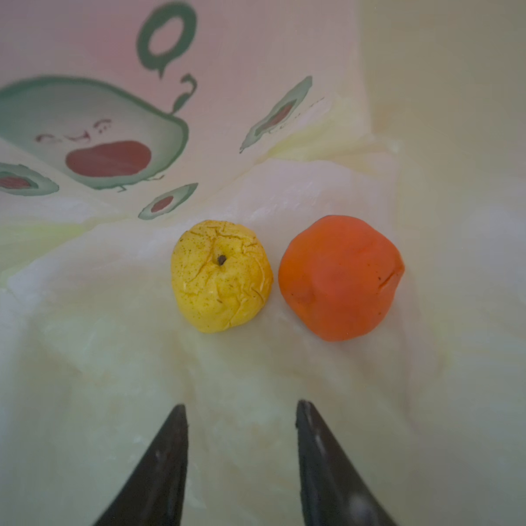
What's the fingertip-to-target distance if the target is the orange fruit at pixel (339, 278)? Answer in a sentence. The distance from the fingertips to the orange fruit at pixel (339, 278) is 103 mm.
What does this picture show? Two roundish, fruit-like objects sit side by side on a pale sheet with cartoon drawings, with two dark gripper fingers at the bottom edge.
Would the yellow fruit at pixel (222, 275) remain out ahead of the end effector after it moves 230 mm forward? No.
Tell me the sideways distance I'd have to cover to line up with the yellow fruit at pixel (222, 275). Answer in a sentence. Laterally, the yellow fruit at pixel (222, 275) lies away from the gripper tips by 12 mm to the left.
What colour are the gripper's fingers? Dark grey or black
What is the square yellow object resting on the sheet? The yellow object is not square; it is round, with a cracked surface and a dark spot near its middle.
